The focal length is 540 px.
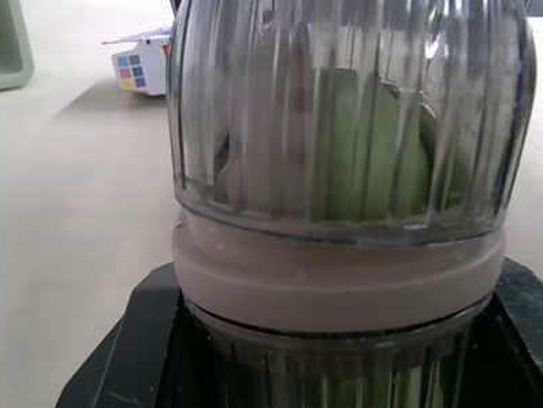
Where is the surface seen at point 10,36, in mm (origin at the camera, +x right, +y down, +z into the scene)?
(-184, -118, 376)

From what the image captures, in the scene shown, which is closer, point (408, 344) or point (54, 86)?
point (408, 344)

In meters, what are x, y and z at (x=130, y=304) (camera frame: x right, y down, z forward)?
(-0.018, 0.013, 0.070)

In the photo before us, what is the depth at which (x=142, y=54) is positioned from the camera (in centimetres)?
31.3

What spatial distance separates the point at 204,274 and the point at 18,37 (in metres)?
0.370

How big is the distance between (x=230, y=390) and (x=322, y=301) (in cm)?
2.0

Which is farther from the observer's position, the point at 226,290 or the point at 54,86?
the point at 54,86

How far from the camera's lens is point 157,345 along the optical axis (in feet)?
0.205

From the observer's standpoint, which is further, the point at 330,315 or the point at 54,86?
the point at 54,86

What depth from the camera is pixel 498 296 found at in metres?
0.067

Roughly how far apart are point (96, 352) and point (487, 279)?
0.047m

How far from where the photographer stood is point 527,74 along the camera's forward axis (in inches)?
2.33

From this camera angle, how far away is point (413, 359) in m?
0.061

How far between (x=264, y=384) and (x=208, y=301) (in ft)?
0.039

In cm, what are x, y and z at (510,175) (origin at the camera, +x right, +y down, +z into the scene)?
(2.8, -0.3, 6.2)

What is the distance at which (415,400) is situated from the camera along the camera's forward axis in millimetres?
64

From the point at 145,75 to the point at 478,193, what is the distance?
0.947 ft

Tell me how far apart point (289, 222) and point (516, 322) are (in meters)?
0.030

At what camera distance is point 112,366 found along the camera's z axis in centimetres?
6.1

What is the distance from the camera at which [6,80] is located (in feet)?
1.240

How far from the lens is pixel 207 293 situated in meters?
0.061
